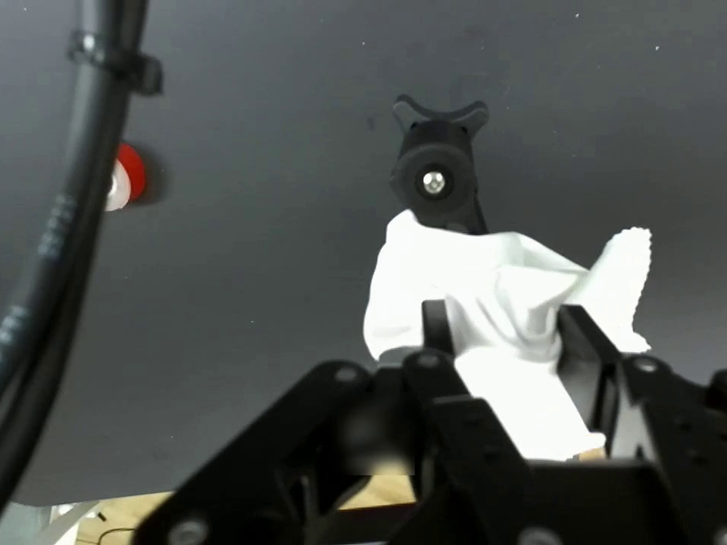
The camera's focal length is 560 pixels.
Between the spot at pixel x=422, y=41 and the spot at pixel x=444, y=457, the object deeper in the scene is the spot at pixel x=422, y=41.
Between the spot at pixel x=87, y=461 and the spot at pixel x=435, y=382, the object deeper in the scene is the spot at pixel x=87, y=461.
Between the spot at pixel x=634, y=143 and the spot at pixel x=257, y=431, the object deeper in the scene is the spot at pixel x=634, y=143.
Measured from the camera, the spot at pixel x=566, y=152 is 38.7 centimeters away.
